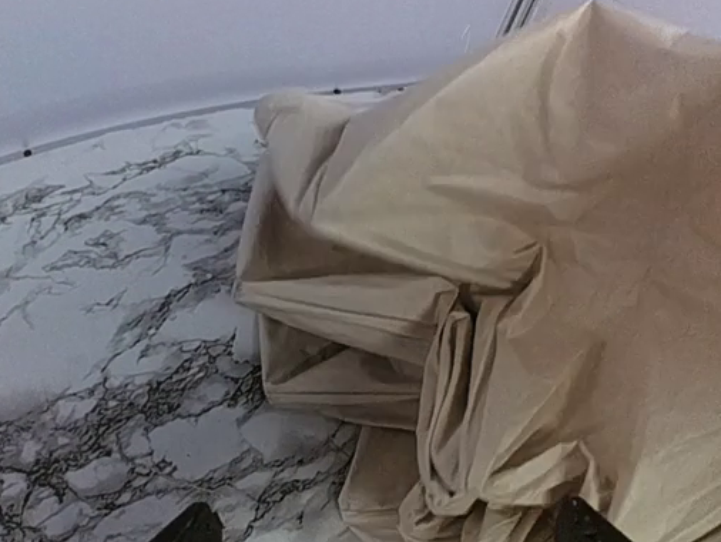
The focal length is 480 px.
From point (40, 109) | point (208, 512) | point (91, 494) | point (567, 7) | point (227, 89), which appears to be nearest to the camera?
point (208, 512)

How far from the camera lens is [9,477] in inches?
8.55

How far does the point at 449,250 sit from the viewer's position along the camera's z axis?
181 millimetres

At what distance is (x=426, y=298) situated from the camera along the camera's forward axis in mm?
178

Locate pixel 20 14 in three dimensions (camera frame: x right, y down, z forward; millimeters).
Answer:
(-314, -234, 324)

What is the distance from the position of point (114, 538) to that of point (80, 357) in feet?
0.405

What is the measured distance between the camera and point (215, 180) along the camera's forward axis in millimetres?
435

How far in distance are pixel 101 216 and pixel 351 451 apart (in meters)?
0.280

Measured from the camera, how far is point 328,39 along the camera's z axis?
1.885 feet

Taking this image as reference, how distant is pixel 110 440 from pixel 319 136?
0.717 feet

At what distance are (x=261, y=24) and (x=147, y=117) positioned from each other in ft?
0.550

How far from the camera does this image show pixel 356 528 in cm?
25.9

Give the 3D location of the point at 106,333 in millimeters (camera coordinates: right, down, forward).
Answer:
(-178, 42, 302)

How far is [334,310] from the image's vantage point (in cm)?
17.8

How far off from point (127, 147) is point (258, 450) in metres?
0.330

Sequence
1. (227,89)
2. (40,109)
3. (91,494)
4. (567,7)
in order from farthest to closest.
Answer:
(567,7) > (227,89) > (40,109) > (91,494)

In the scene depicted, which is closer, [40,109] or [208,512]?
[208,512]

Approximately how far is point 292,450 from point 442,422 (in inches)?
6.16

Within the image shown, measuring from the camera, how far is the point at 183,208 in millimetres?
400

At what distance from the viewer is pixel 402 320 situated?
0.583ft

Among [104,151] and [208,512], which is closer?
[208,512]

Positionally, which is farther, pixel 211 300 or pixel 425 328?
pixel 211 300

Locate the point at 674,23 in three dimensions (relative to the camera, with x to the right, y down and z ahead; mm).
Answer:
(463, -373, 545)
